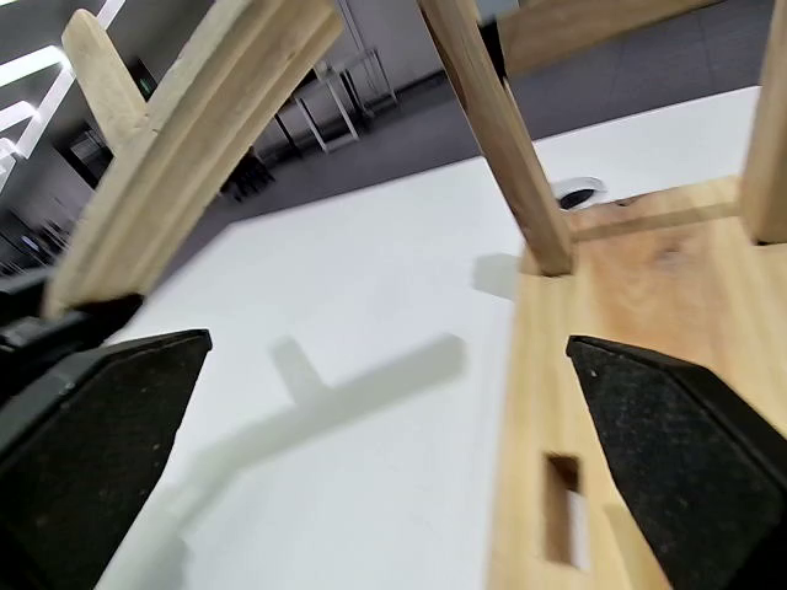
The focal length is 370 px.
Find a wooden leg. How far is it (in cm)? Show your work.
Pixel: (485, 97)
Opposite edges: (479, 143), (523, 124)
Size in pixels = √((523 − 479)² + (143 − 124)²) = 48 px
Actual size ≈ 2.3 cm
Distance from the camera = focal length × actual size ÷ size in pixels = 370 × 2.3 ÷ 48 = 17.7 cm
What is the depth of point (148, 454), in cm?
7.3
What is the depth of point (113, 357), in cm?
6.6
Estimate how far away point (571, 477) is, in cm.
14.6
